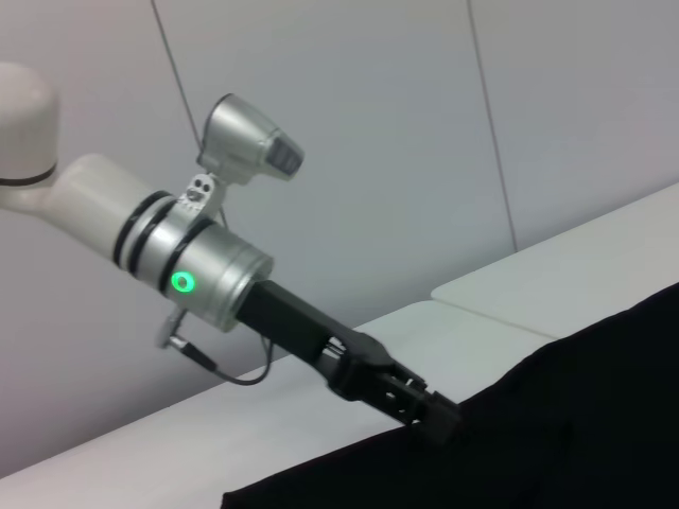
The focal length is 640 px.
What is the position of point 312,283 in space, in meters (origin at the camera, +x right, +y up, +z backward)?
(-0.044, -0.035, -0.845)

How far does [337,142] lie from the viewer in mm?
819

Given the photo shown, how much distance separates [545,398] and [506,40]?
1.779 ft

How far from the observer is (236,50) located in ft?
2.47

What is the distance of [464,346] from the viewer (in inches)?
26.01

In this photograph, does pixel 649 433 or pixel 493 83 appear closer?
pixel 649 433

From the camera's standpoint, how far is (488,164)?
0.90 m

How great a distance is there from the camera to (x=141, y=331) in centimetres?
78.0

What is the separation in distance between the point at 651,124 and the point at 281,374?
2.261 feet

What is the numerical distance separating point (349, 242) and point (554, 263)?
0.865 feet

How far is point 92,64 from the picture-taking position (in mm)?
702

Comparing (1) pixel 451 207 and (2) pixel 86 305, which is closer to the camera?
(2) pixel 86 305

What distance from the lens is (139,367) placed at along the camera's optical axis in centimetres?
78.7

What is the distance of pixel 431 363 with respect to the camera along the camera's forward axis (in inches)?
25.43

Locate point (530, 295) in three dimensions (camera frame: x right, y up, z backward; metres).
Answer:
(0.213, -0.044, -0.743)

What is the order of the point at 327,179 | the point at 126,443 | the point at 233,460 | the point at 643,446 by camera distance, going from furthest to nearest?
the point at 327,179
the point at 126,443
the point at 233,460
the point at 643,446

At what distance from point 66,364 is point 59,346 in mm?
23
